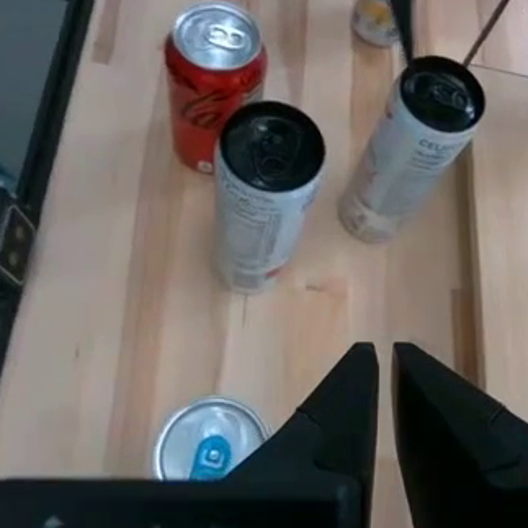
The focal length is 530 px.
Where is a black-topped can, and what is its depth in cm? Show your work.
Position in the image: (272, 143)
Opposite edges: (216, 196), (313, 196)
Apparent size = 313 - 216 = 97 px
Real size: about 5.2 cm
Distance from the camera = focal length * real size / apparent size = 530 * 5.2 / 97 = 28.4 cm
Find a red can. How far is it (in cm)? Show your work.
Position in the image: (213, 44)
Opposite edges: (169, 87), (262, 87)
Apparent size = 262 - 169 = 93 px
Real size: about 6.0 cm
Distance from the camera = focal length * real size / apparent size = 530 * 6.0 / 93 = 34.2 cm
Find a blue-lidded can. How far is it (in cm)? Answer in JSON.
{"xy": [213, 432], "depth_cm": 23.8}
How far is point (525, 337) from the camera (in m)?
0.392
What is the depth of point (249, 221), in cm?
28.9
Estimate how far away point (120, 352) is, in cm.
36.4
